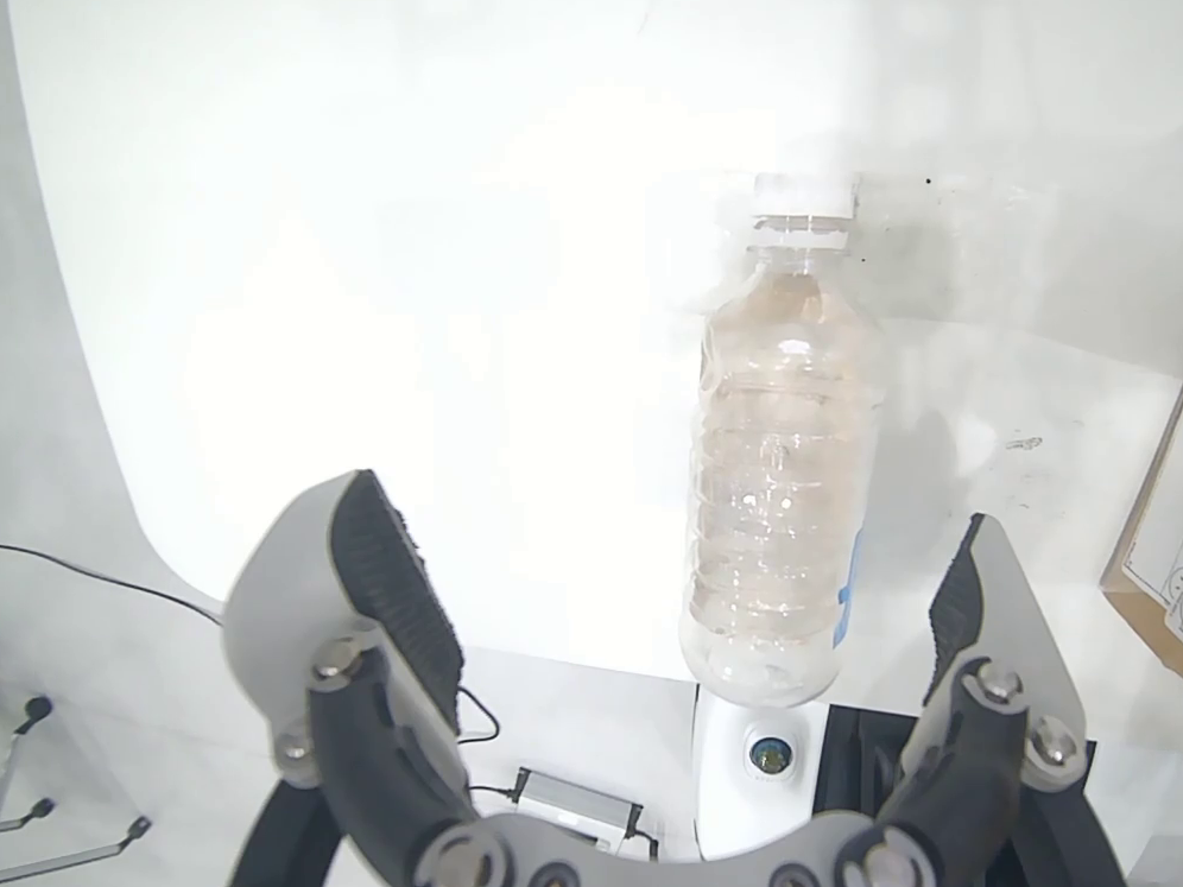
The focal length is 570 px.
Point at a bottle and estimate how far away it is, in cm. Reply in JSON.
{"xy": [791, 366], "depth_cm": 17.1}
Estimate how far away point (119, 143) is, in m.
0.214
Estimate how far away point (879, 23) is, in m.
0.170
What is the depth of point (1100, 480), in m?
0.222
